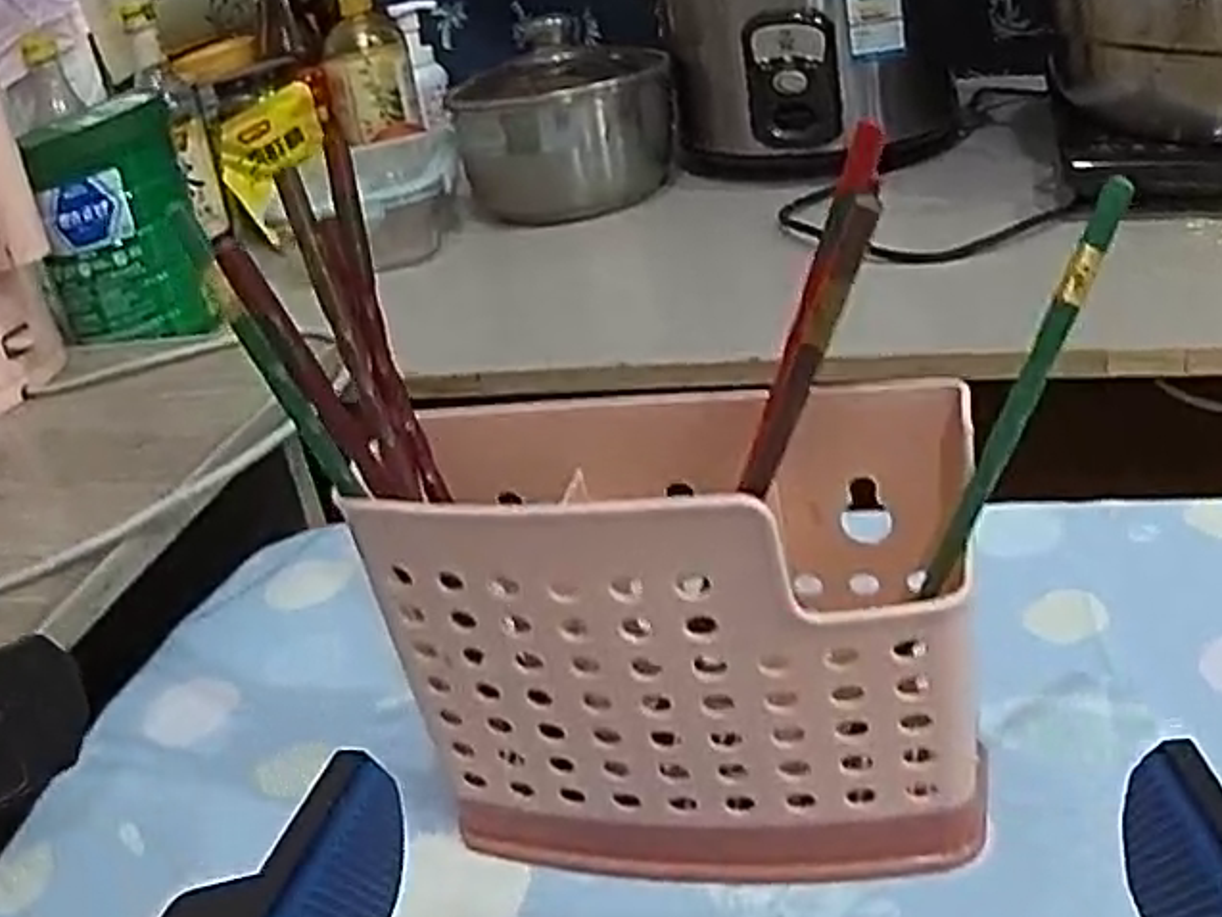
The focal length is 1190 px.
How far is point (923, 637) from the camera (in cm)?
32.8
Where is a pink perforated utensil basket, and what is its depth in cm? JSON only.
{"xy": [664, 670], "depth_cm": 33.9}
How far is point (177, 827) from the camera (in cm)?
42.0
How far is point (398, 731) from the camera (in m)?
0.46
